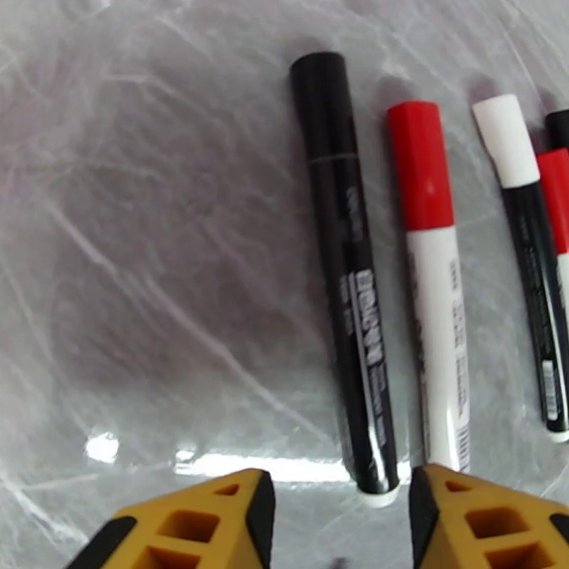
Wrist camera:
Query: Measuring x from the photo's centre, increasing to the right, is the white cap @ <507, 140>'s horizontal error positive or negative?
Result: positive
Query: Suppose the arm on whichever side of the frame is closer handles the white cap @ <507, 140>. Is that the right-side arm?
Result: yes
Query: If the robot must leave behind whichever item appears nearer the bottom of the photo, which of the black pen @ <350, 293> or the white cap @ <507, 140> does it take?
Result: the white cap
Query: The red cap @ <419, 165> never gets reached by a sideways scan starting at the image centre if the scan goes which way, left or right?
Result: left
